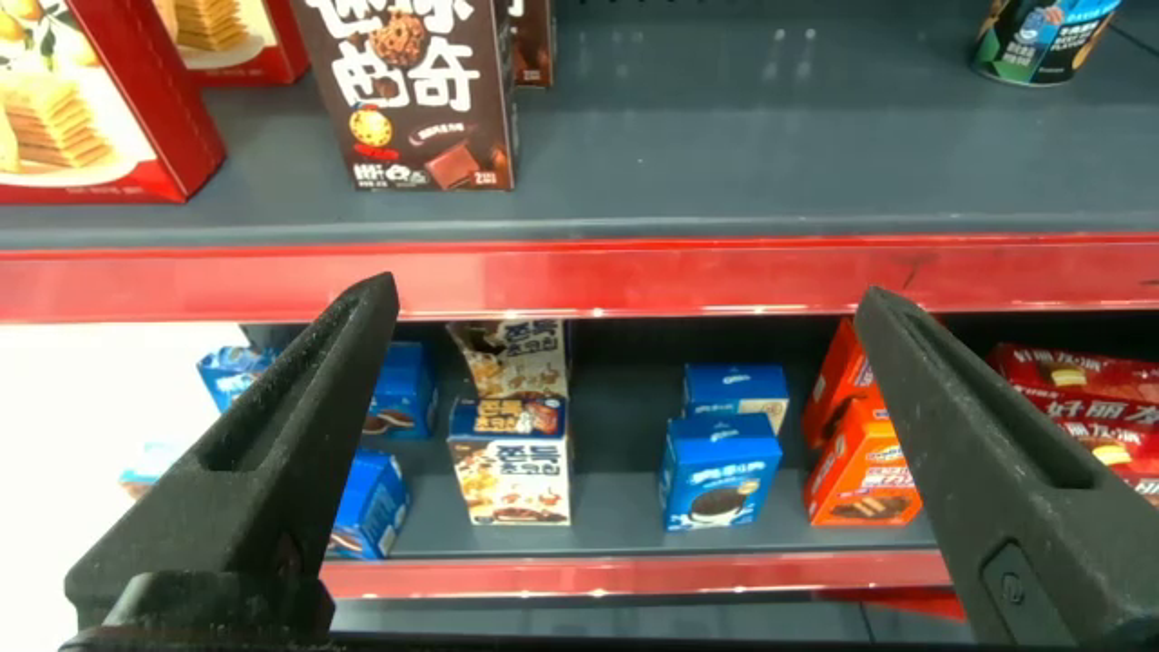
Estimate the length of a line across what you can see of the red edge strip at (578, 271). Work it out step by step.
Physical size ≈ 3.8 cm
Opposite edges: (578, 242), (580, 316)
Apparent size = √((580 - 578)² + (316 - 242)²) = 74 px
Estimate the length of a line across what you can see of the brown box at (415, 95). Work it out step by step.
Physical size ≈ 9.1 cm
Opposite edges: (323, 95), (509, 95)
Apparent size = 509 - 323 = 186 px
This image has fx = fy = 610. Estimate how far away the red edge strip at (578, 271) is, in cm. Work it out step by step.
Distance = focal length × physical size / apparent size = 610 × 3.8 / 74 = 31.3 cm
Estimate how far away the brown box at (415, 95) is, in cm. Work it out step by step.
Distance = focal length × physical size / apparent size = 610 × 9.1 / 186 = 29.8 cm
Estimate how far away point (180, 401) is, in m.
0.696
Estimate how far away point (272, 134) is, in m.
0.383
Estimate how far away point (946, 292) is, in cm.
31.2
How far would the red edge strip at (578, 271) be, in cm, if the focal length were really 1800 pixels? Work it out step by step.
Distance = focal length × physical size / apparent size = 1800 × 3.8 / 74 = 92.4 cm
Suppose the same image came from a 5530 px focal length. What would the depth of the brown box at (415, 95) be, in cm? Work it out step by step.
Distance = focal length × physical size / apparent size = 5530 × 9.1 / 186 = 270.6 cm
